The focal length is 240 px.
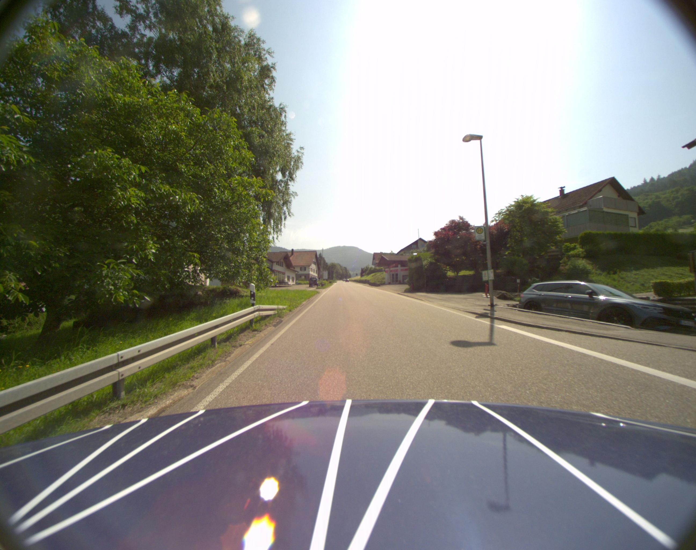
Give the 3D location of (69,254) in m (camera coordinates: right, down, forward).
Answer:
(-5.78, -0.48, 5.04)

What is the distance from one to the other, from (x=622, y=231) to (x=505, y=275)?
695 inches

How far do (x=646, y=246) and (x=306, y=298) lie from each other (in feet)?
106

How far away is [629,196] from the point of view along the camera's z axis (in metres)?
30.6

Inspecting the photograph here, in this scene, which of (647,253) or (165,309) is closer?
(165,309)

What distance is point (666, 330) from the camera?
6509 millimetres

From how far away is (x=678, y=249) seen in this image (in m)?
23.7

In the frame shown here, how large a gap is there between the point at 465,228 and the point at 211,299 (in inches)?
935

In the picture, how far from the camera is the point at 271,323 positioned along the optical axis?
8036mm

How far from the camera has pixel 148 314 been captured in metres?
12.3

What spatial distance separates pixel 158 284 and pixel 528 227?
85.9 feet

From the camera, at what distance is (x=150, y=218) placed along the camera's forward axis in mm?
6558

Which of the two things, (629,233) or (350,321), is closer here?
(350,321)

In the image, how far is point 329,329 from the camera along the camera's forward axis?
302 inches

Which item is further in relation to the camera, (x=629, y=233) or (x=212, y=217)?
(x=629, y=233)

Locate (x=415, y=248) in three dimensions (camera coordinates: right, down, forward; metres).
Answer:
(21.59, -9.46, 79.75)

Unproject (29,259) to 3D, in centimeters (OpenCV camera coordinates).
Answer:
(-485, -28, 370)

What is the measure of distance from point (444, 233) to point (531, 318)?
16443 millimetres

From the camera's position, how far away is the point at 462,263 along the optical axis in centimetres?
2476

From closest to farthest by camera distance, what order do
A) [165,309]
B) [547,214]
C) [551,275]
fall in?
1. [165,309]
2. [551,275]
3. [547,214]

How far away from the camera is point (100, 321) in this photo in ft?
38.6

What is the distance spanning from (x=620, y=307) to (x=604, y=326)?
2.79 feet

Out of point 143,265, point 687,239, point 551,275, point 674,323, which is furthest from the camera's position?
point 687,239
